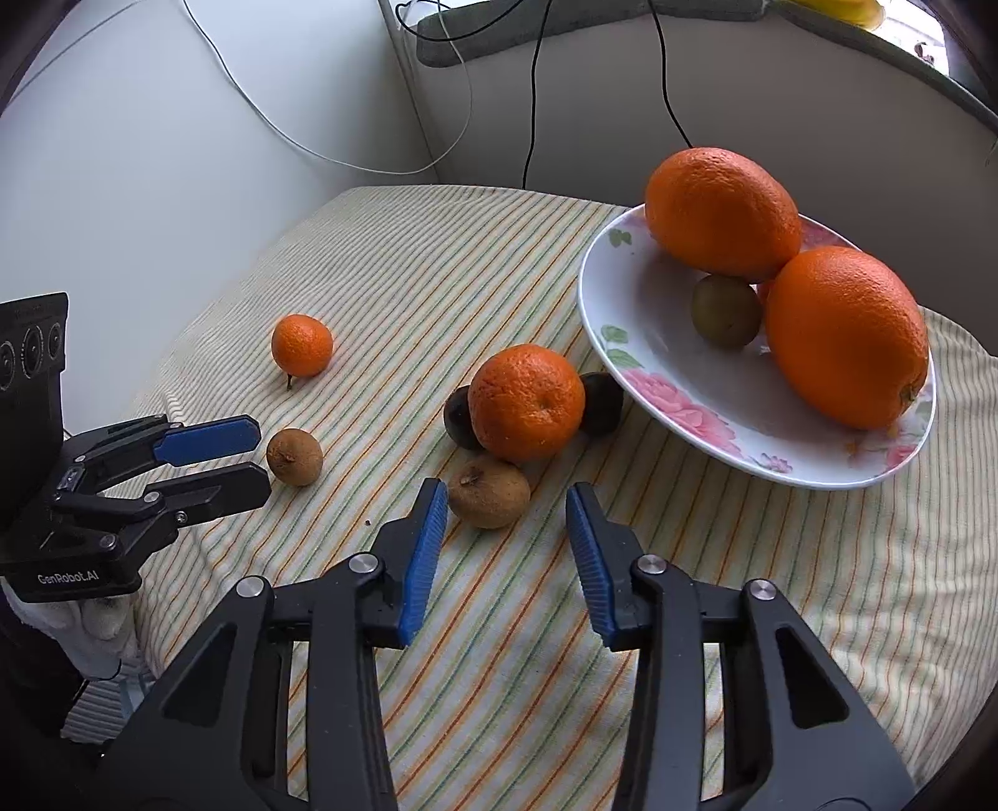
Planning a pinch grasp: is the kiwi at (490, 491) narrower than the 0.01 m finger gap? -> nope
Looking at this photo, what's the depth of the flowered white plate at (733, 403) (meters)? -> 0.129
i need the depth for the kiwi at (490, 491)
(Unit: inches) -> 4.7
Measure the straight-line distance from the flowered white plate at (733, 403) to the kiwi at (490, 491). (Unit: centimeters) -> 9.7
